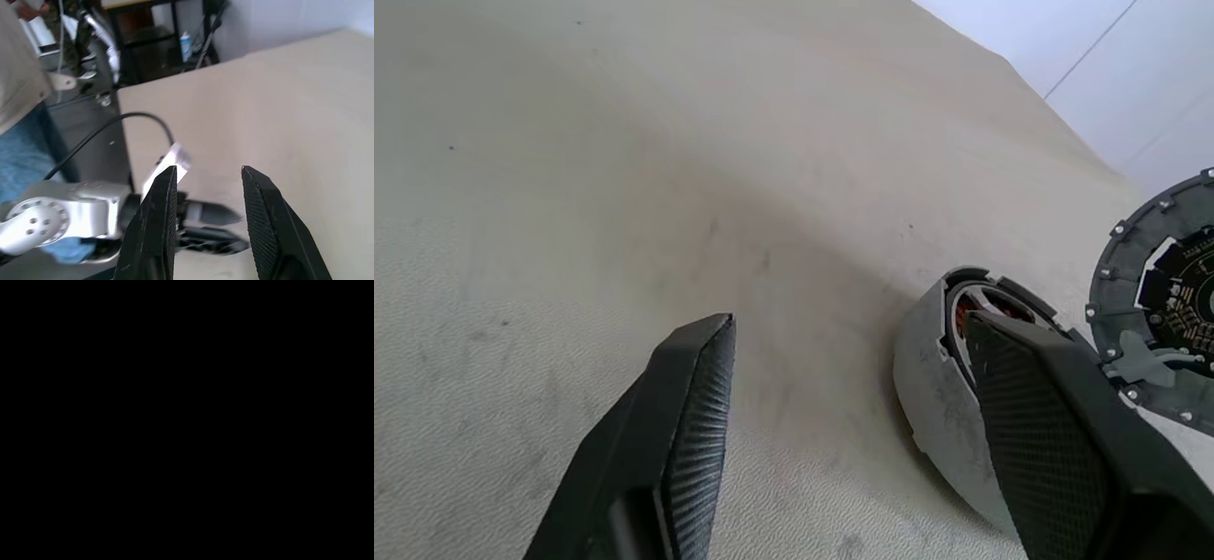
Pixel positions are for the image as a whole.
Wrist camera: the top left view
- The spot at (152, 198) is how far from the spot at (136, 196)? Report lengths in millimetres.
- 190 mm
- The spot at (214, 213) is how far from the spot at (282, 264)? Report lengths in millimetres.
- 183 mm
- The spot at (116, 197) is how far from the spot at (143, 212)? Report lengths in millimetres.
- 181 mm
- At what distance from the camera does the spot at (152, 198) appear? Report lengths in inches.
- 3.0 in
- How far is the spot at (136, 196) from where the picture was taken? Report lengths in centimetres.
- 25.6 cm
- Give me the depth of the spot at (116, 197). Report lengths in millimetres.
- 239 mm
